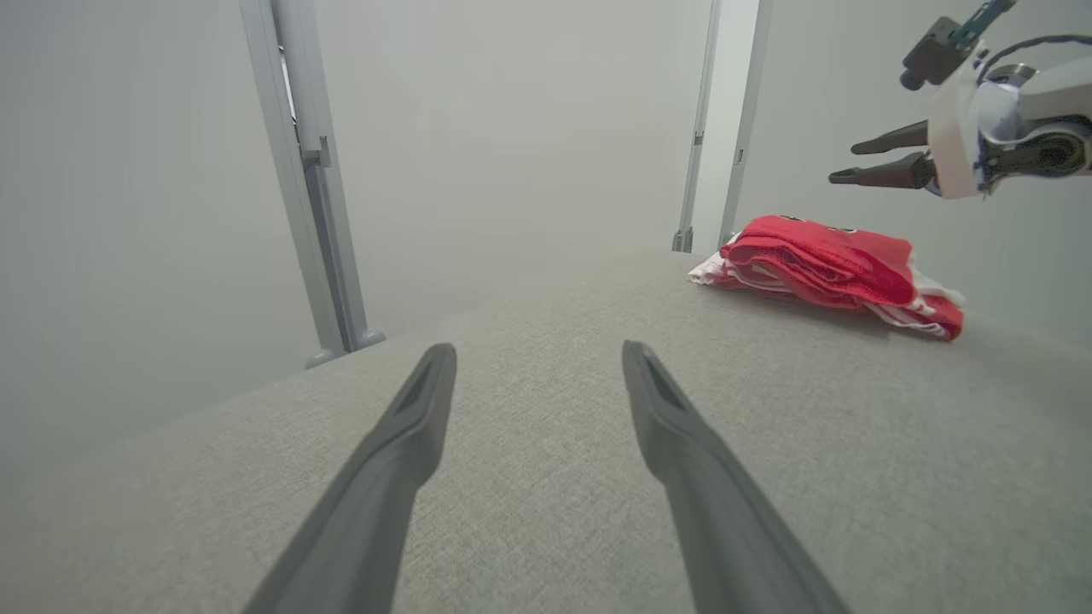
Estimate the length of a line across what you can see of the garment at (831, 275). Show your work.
Actual span ≈ 6.5 cm
Endpoints: (824, 307), (842, 228)
Span in pixels = √((842 - 824)² + (307 - 228)²) = 81 px
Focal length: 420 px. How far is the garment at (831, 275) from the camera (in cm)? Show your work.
Distance = focal length · actual span / span in pixels = 420 · 6.5 / 81 = 33.7 cm
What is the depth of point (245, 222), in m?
0.444
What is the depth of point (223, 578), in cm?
13.4
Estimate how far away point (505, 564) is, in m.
0.141
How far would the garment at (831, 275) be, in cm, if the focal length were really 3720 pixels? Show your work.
Distance = focal length · actual span / span in pixels = 3720 · 6.5 / 81 = 298.5 cm
